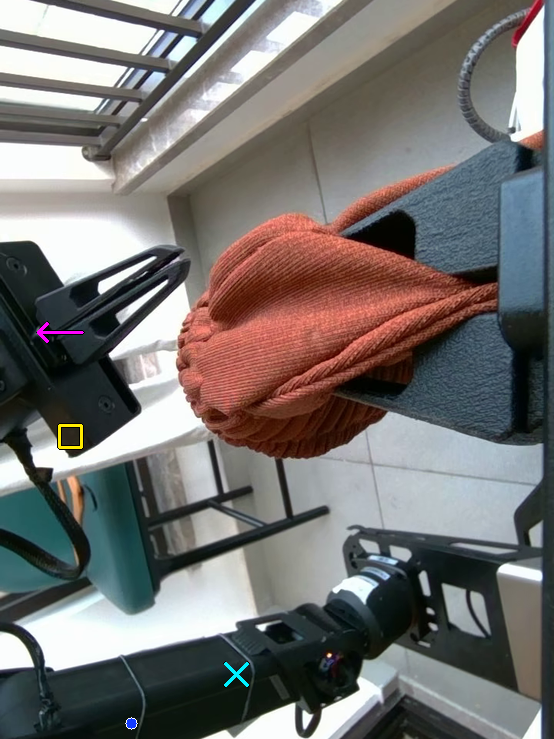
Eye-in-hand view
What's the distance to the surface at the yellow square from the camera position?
About 24.5 cm
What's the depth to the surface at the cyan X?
About 42.0 cm
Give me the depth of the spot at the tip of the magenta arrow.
About 23.4 cm
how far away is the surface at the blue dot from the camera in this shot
About 36.0 cm
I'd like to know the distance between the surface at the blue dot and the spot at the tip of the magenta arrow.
About 30.2 cm
